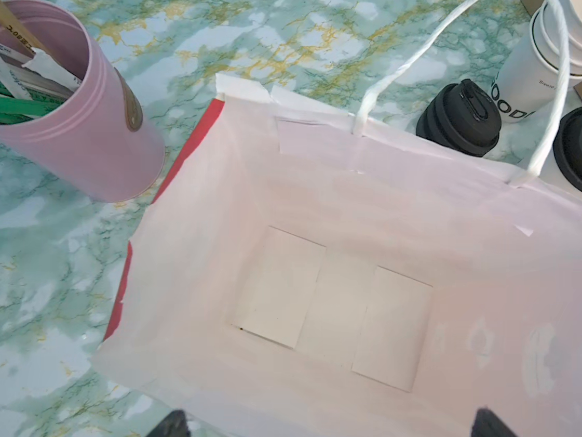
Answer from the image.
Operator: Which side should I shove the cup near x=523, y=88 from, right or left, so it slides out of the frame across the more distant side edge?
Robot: right
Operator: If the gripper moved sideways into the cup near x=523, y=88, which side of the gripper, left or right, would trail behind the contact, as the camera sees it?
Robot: left
